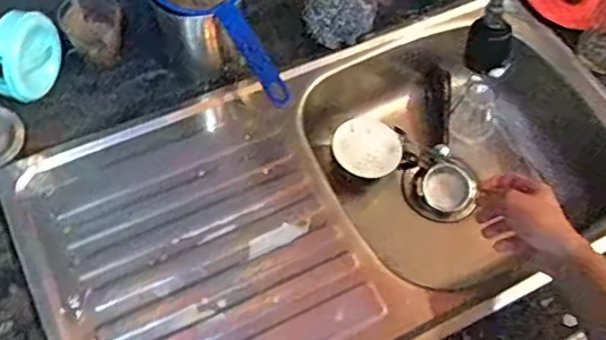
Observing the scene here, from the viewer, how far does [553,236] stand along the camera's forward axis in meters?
0.656

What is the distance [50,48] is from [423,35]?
50.8cm

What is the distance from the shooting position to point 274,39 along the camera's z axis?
2.835 ft

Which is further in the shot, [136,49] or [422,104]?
[422,104]

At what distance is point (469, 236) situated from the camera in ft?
2.929

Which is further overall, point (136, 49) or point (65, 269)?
point (136, 49)

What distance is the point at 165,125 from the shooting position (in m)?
0.818

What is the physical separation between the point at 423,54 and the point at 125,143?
1.541 ft

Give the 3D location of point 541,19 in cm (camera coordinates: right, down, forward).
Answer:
(34.4, -21.7, 93.6)

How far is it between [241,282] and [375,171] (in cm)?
25.9

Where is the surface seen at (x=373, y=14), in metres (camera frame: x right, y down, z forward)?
(0.098, -0.216, 0.898)

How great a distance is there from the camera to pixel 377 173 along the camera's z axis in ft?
2.852

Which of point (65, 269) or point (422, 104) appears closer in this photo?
point (65, 269)

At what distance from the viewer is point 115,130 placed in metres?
0.817

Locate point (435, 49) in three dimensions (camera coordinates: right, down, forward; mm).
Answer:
(200, -183, 980)

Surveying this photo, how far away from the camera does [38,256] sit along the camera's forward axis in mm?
707

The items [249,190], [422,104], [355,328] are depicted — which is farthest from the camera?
[422,104]

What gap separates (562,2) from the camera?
0.932 metres

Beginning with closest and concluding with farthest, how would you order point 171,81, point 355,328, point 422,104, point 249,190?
point 355,328
point 249,190
point 171,81
point 422,104

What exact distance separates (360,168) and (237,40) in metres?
0.244

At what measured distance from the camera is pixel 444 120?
3.222 feet

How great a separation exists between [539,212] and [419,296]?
0.157m

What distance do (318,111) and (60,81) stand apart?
0.370 m
